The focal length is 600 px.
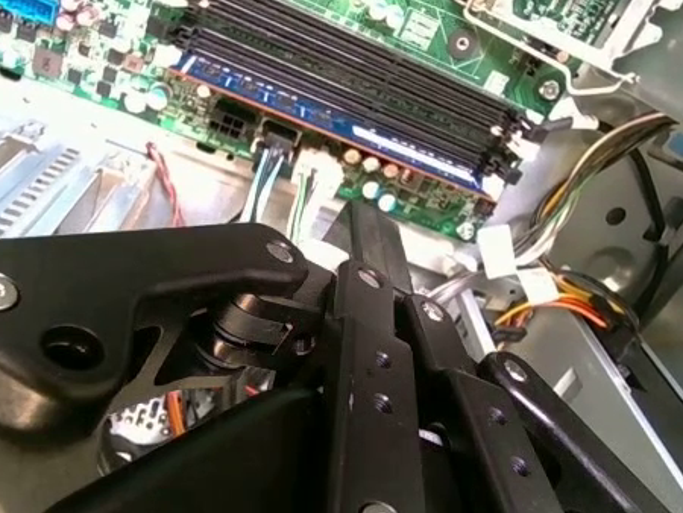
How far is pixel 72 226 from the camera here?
210 mm

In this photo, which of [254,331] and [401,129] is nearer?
[254,331]

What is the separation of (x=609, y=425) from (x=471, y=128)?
0.132 metres

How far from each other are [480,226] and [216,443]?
0.754 feet

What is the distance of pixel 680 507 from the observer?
19.2 centimetres

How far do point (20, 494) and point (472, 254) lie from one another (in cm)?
25.7

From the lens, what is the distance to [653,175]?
28.7 cm

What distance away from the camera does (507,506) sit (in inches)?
2.94

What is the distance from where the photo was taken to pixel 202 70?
0.727ft

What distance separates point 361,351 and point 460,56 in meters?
0.184

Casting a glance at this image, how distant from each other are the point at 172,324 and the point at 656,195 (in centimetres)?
27.1

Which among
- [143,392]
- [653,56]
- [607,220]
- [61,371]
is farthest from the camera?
[607,220]

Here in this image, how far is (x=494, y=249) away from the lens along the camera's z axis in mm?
261

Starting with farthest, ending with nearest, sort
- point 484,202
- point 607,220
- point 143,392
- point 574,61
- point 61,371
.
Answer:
point 607,220
point 484,202
point 574,61
point 143,392
point 61,371

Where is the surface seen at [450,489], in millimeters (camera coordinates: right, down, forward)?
(15, 33, 85)

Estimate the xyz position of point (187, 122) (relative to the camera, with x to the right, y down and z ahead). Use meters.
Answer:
(-0.065, -0.057, 0.253)

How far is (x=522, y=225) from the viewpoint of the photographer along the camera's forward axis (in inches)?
11.76

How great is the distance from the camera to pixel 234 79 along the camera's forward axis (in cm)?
22.7

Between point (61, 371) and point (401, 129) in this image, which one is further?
point (401, 129)

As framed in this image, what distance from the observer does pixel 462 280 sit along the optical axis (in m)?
0.269

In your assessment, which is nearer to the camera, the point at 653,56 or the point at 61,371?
the point at 61,371

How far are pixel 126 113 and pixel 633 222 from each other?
24.5 centimetres

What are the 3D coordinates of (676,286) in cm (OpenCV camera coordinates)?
(17.0, 1.5, 30.4)
